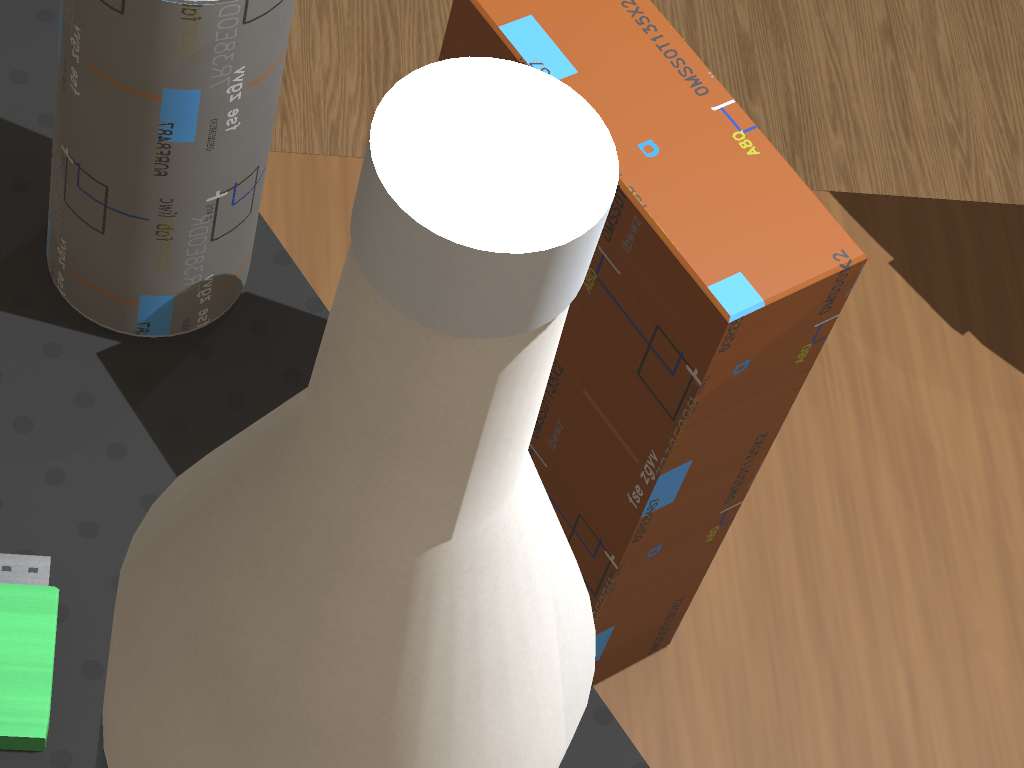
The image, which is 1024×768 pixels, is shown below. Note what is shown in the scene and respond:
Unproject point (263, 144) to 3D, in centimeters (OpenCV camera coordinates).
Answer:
(-6.0, -5.8, 58.2)

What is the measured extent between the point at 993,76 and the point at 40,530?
50.80 inches

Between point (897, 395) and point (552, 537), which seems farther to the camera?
point (897, 395)

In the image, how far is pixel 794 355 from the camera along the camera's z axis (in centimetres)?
49.2

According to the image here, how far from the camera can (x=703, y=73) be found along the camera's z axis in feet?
1.612

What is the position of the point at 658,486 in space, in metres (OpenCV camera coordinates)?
(0.031, 0.022, 0.506)

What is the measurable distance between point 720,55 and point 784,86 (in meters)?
0.051

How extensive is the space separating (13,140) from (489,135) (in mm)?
393

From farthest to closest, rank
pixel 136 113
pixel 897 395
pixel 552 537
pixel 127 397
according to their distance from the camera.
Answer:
pixel 897 395
pixel 127 397
pixel 136 113
pixel 552 537

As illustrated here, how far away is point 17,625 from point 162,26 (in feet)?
0.477

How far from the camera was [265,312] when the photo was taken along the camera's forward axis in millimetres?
637

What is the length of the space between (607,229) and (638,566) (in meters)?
0.093

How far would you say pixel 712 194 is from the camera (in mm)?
473

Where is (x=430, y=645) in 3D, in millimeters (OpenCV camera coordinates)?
(-11, 37, 337)

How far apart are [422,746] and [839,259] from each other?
0.538 feet

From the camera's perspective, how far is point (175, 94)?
0.543 metres

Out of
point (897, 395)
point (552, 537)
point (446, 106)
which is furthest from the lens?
point (897, 395)

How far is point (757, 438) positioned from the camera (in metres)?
0.519

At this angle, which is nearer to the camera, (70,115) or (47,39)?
(70,115)

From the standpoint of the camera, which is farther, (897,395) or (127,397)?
(897,395)

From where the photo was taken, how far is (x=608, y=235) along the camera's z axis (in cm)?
48.1

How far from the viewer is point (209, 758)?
35.3 cm

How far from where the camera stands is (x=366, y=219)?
0.938 ft
